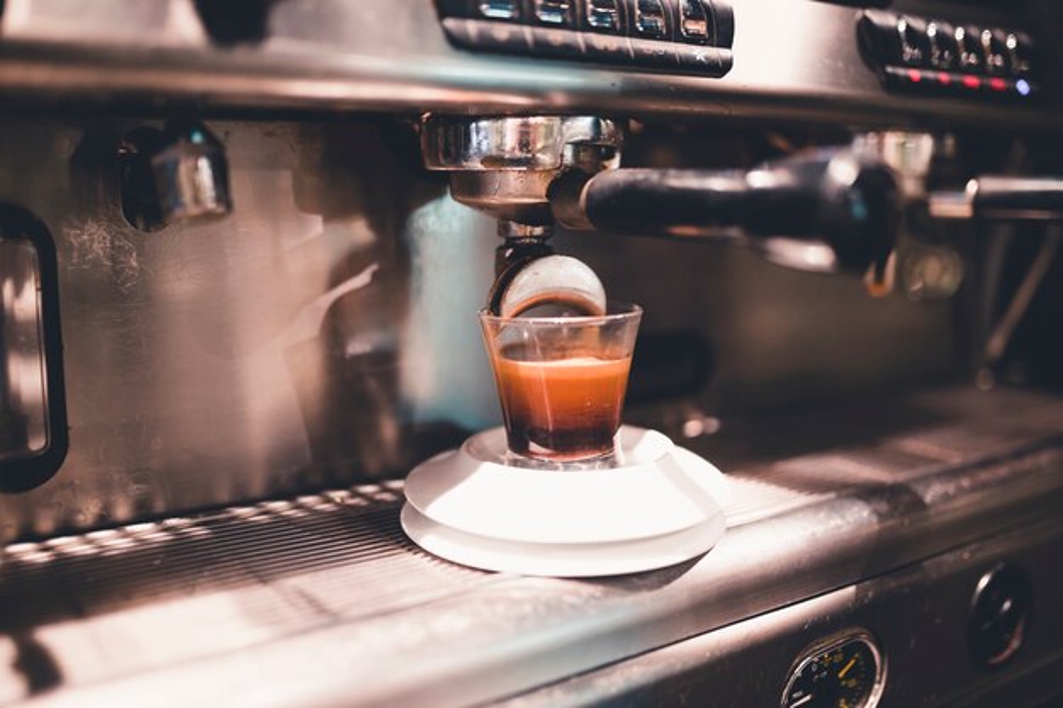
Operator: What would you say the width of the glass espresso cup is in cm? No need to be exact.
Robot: 6
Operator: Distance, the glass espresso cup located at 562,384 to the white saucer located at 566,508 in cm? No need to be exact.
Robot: 5
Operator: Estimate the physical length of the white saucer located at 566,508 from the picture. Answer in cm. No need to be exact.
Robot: 12
